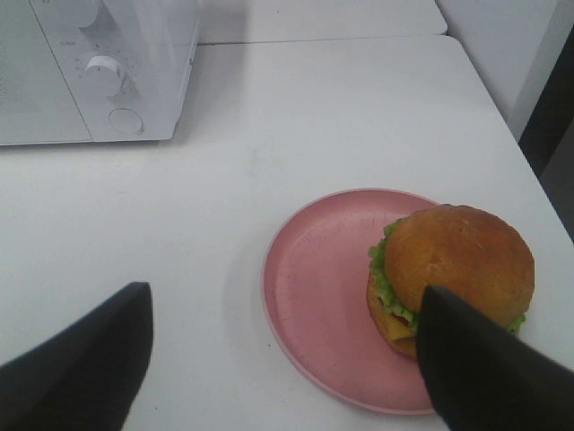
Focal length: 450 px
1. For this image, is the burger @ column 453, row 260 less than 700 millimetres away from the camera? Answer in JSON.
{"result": true}
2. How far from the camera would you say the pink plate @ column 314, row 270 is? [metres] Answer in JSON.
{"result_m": 0.400}
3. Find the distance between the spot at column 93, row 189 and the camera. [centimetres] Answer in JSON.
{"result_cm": 51.0}
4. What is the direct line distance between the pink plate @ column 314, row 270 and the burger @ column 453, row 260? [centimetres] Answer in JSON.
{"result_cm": 14.4}
